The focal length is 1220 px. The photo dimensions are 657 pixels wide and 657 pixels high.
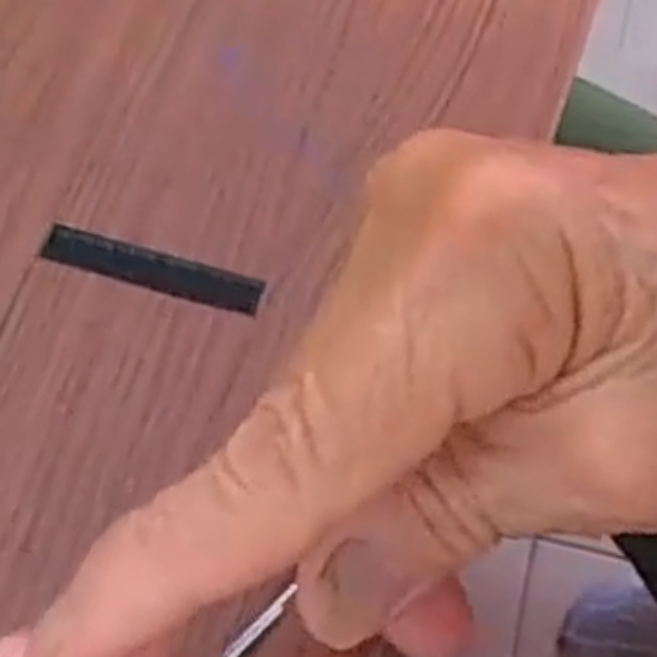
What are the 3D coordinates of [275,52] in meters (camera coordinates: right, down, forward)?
(-0.014, -0.075, 0.326)

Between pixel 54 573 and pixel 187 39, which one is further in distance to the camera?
pixel 187 39

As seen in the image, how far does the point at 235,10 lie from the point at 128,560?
0.652 feet

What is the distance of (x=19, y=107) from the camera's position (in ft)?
1.030

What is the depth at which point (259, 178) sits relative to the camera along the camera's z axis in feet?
1.014

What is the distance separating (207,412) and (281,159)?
6.8 centimetres

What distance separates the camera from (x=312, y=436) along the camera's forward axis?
0.165 m

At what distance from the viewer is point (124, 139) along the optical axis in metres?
0.312

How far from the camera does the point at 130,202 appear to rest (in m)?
0.306

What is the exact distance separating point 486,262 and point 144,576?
62 millimetres

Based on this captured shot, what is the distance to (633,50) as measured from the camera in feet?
3.168

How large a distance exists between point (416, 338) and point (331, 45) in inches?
7.30

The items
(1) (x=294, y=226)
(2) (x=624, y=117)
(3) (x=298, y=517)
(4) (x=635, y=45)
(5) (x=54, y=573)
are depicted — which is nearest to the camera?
(3) (x=298, y=517)

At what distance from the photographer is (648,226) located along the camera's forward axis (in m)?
0.167

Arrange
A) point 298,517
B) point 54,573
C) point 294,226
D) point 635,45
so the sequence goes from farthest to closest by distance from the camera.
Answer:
point 635,45
point 294,226
point 54,573
point 298,517

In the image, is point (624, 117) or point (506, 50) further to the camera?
point (624, 117)

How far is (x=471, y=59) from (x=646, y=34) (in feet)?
2.289

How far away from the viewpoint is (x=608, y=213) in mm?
165

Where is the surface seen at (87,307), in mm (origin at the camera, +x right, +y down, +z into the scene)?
(-58, -5, 298)

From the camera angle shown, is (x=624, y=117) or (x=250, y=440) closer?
(x=250, y=440)

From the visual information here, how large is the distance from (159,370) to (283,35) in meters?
0.100

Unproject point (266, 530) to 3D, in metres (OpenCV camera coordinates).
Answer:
(-0.008, 0.027, 0.166)

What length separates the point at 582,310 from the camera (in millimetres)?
163
